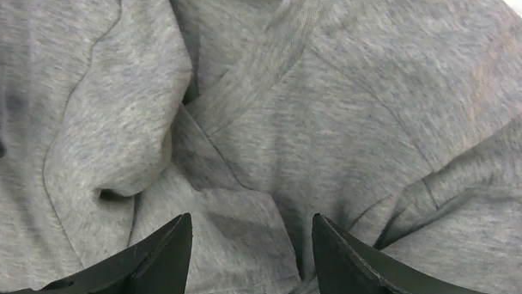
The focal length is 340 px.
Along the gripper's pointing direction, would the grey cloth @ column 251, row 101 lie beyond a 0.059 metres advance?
nope
